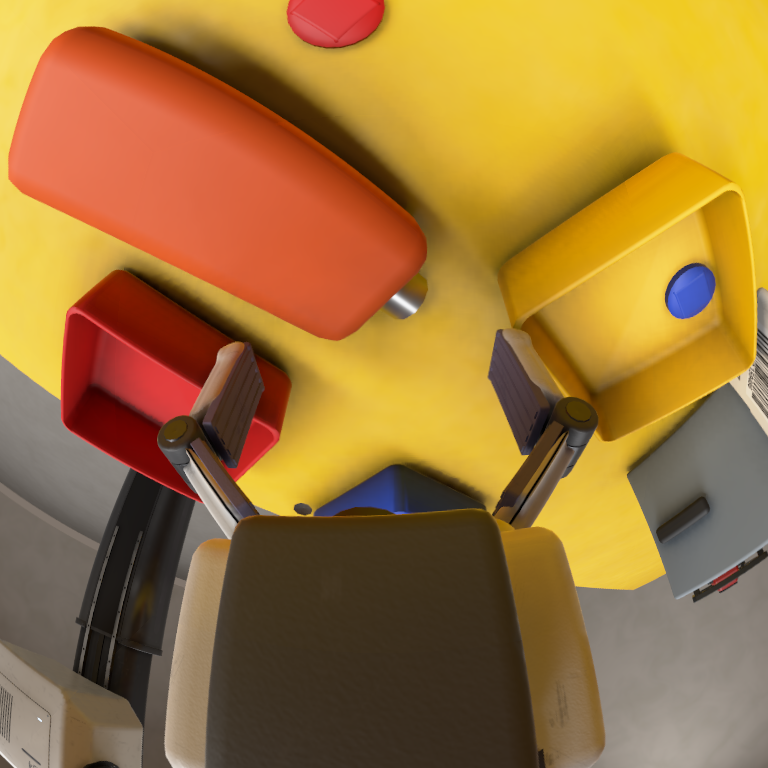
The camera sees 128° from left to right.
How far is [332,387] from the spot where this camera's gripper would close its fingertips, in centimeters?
7.7

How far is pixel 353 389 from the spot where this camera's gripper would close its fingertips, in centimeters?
7.5

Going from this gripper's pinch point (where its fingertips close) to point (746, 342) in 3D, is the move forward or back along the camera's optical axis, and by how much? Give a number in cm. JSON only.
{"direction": "back", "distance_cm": 1.9}

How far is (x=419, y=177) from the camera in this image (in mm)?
127

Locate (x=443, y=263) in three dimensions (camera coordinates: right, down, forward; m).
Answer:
(0.028, -0.058, 0.155)

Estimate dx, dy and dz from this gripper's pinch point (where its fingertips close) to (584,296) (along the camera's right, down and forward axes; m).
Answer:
(0.111, -0.036, 0.021)

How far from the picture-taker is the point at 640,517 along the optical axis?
16.43 inches

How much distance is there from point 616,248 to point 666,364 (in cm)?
13.1

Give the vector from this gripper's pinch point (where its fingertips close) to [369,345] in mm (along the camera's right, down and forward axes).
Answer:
(-4, -10, 51)

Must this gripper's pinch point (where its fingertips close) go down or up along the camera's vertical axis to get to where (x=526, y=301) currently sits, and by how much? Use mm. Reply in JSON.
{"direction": "up", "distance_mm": 22}

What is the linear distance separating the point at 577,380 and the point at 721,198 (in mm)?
139

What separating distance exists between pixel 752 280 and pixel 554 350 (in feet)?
0.39

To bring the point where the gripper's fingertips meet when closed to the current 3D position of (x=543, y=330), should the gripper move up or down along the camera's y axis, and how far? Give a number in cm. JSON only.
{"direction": "up", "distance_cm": 1.9}

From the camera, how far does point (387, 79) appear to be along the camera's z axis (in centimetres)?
9.8

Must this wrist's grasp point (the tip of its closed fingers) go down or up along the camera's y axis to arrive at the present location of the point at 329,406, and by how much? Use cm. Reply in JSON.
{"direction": "down", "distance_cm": 2.5}

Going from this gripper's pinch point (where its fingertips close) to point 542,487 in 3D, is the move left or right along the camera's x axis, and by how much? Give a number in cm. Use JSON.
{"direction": "right", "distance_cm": 4.6}

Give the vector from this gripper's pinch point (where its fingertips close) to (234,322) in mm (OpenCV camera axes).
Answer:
(-77, -23, 37)

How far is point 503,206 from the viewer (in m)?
0.14

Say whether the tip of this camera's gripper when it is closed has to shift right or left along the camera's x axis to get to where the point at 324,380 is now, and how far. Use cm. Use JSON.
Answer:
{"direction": "left", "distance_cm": 3.2}

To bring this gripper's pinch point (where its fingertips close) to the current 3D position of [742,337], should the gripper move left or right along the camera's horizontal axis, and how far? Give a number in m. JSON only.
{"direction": "right", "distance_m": 0.215}
